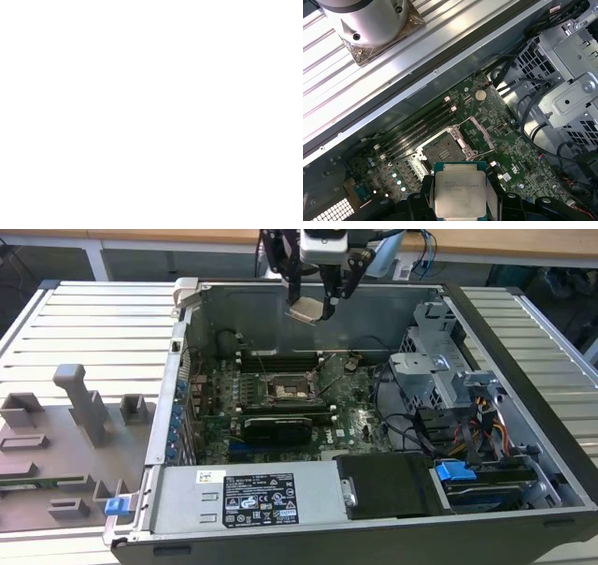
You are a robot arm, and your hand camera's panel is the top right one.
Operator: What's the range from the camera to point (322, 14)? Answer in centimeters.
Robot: 38 centimeters
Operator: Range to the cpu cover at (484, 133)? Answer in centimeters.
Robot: 32 centimeters
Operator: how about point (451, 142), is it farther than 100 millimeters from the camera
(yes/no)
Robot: yes
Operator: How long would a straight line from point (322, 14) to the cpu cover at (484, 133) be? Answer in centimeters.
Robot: 41 centimeters
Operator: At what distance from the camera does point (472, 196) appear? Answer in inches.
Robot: 6 inches
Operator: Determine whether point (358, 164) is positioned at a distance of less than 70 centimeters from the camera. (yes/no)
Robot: yes
